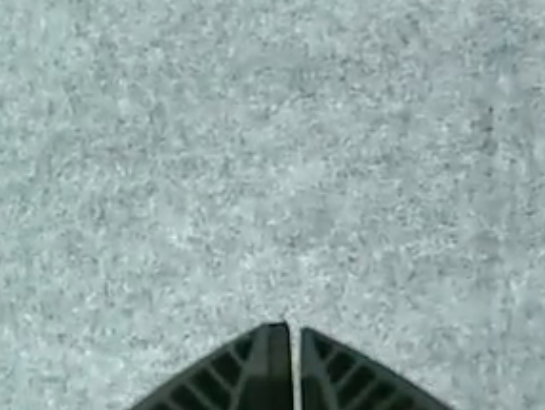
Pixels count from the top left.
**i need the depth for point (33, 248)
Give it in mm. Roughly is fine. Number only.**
287

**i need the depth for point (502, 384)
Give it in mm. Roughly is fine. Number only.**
240

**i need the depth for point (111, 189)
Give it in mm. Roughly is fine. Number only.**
280

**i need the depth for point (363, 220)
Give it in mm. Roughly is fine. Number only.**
254

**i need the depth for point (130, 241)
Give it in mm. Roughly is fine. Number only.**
277

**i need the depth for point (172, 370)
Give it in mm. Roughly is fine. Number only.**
269

